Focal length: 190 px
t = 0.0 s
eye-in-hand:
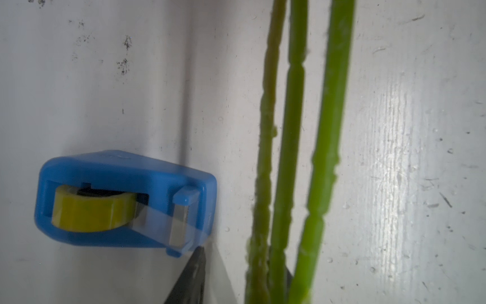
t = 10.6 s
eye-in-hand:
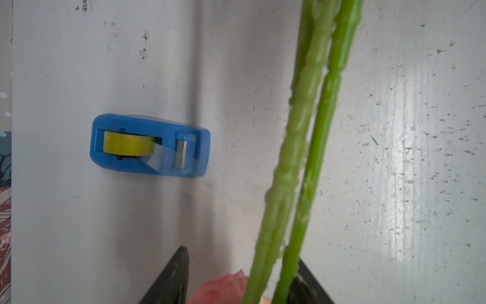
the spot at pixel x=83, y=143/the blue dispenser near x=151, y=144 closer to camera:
The blue dispenser near x=151, y=144
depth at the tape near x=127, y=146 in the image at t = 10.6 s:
17.2 cm
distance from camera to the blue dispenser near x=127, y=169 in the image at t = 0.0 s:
12.8 cm
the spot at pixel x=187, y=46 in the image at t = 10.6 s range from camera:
21.8 cm
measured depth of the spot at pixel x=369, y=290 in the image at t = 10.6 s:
19.1 cm
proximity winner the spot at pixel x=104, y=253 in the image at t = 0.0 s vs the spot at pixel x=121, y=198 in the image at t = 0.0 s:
The spot at pixel x=121, y=198 in the image at t = 0.0 s
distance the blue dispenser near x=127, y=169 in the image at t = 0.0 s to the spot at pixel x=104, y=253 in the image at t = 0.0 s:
10.2 cm
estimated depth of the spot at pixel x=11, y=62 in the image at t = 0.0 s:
18.3 cm
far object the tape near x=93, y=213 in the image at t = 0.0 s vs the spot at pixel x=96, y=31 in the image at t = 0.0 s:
The spot at pixel x=96, y=31 in the image at t = 0.0 s
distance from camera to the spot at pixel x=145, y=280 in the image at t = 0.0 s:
16.8 cm
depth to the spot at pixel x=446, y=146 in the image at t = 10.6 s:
17.4 cm
